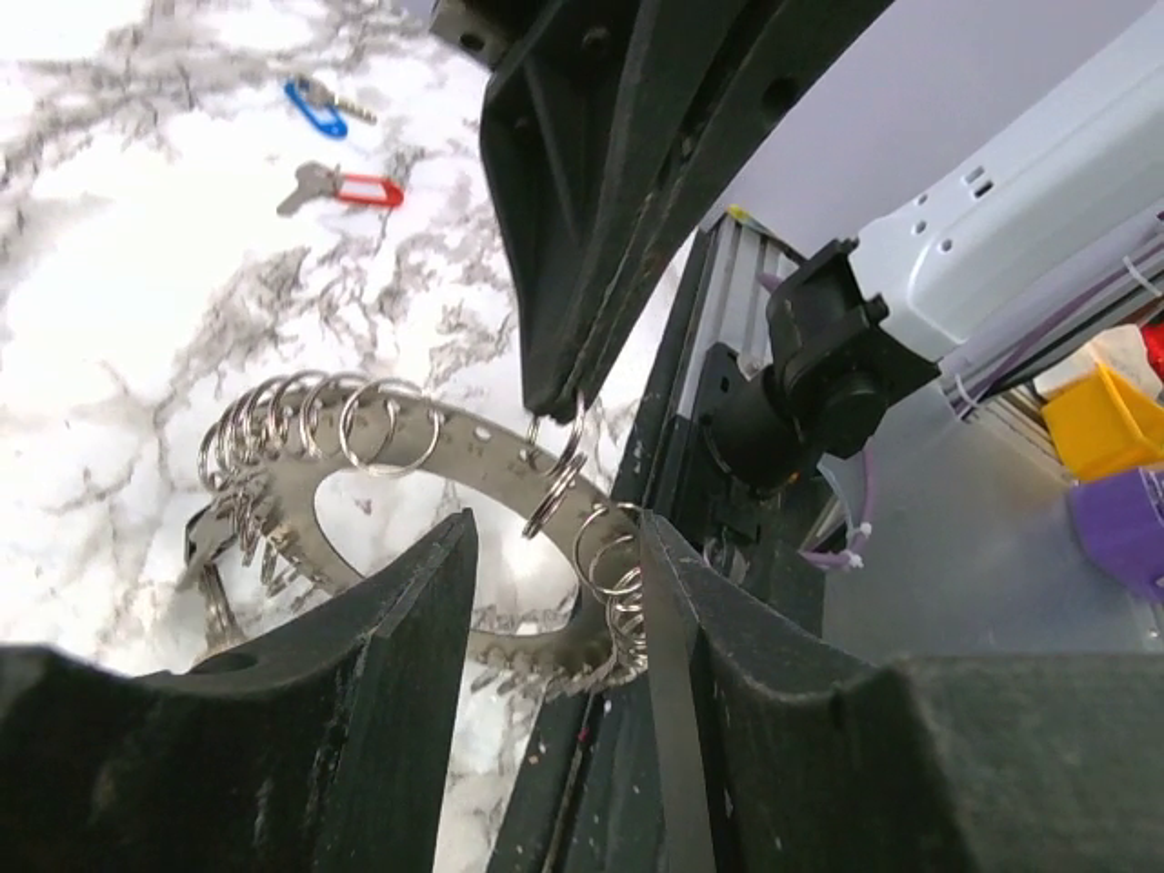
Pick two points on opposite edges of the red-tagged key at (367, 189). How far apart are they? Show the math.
True span ≈ 3.8 cm
Edge pixels: (340, 186), (403, 194)
Apparent span = √((403 − 340)² + (194 − 186)²) = 64 px
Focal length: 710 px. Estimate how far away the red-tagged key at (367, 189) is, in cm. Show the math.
Depth = focal length × true span ÷ apparent span = 710 × 3.8 ÷ 64 = 42.2 cm
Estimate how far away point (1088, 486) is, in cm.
71.0
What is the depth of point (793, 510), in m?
0.477
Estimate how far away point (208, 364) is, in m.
0.310
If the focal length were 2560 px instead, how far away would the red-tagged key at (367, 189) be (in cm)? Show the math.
Depth = focal length × true span ÷ apparent span = 2560 × 3.8 ÷ 64 = 152.0 cm
